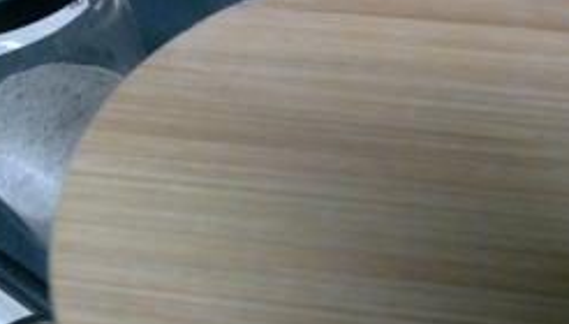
farther target (point column 163, row 15, point column 10, row 278): Point column 163, row 15
point column 10, row 56 z-depth: 0.119 m
lens-to-point column 126, row 38 distance: 0.141 m
point column 75, row 12 distance from viewpoint: 0.123 m
camera-to-point column 183, row 21 distance: 0.269 m
